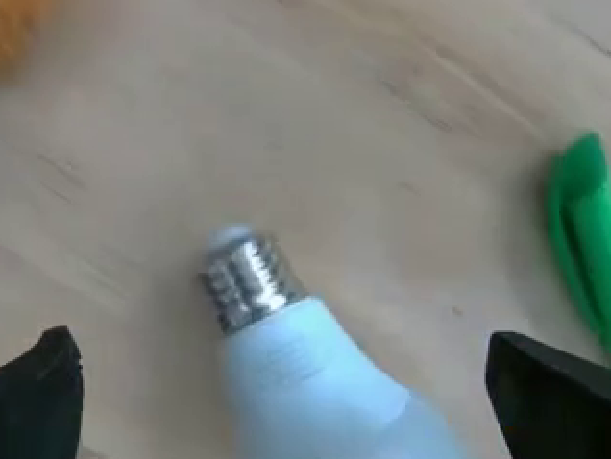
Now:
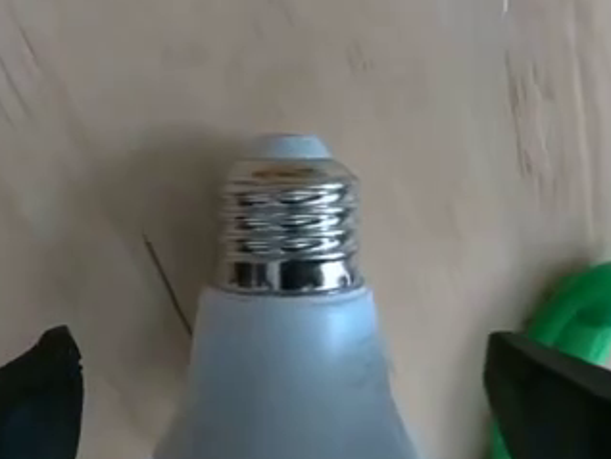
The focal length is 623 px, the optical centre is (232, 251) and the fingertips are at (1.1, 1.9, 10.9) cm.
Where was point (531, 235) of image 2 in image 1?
[492, 165]
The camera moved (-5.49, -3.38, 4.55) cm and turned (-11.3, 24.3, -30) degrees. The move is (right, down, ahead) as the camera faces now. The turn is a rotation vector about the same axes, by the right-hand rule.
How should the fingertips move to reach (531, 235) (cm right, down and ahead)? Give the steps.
Match in image 1: (492, 165)
Lens distortion: small
Corrected for the turn = (492, 165) rotated by (11.3, -24.3, 30) degrees = (266, 122)
Shift in x = 266 - 531 = -265 px
Pixels from centre = 266 - 232 = 34 px
Depth = (focal length × move right - pixels from centre × move ahead) / shift = (623 × (-5.49) - 34 × 4.55) / (-265) = (-3420.27 - 154.7) / (-265) = -3574.97 / (-265) = 13.5 cm
Right of the camera = (x - centre x) × depth / focal length = (531 - 232) × 13.5 / 623 = 6.5 cm
Down from the camera = (y - centre y) × depth / focal length = (235 - 251) × 13.5 / 623 = -0.3 cm
From the fingertips = (right, down, depth) - fingertips = (6.5, -0.3, 13.5) - (1.1, 1.9, 10.9) = (5.4, -2.2, 2.6) cm
Between the fingers? no
